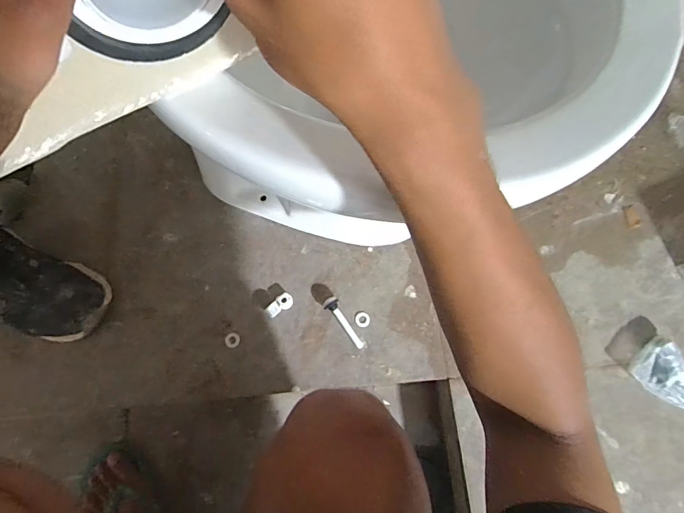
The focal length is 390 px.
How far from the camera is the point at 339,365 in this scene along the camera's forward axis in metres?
0.571

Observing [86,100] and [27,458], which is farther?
[27,458]

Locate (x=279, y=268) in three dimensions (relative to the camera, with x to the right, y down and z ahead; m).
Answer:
(-0.097, 0.018, 0.607)

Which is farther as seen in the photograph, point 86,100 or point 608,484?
point 608,484

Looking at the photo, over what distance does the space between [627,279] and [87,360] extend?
793mm

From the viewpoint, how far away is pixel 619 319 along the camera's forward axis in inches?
23.18

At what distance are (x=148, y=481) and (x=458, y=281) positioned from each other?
62.6 centimetres

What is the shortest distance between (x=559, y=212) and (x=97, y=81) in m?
0.624

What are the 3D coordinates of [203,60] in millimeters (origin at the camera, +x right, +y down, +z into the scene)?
(-90, -126, 246)

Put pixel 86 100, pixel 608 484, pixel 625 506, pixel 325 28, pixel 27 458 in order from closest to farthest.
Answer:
pixel 325 28, pixel 86 100, pixel 608 484, pixel 625 506, pixel 27 458

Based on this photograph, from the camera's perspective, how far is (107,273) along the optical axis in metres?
0.597

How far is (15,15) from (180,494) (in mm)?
673

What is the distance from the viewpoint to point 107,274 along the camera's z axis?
59.6 cm

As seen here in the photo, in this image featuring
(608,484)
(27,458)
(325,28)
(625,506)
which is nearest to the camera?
(325,28)

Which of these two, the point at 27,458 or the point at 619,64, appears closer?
the point at 619,64

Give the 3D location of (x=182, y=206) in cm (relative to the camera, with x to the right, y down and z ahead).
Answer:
(-25.9, -8.1, 63.0)

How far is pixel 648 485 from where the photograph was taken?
1.783 feet

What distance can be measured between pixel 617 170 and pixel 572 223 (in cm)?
12.2

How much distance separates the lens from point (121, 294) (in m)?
0.589

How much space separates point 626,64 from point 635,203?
0.467 meters

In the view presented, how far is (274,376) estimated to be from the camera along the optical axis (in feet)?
1.863

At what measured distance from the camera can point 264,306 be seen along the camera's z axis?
1.904ft

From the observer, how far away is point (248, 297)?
1.934 ft
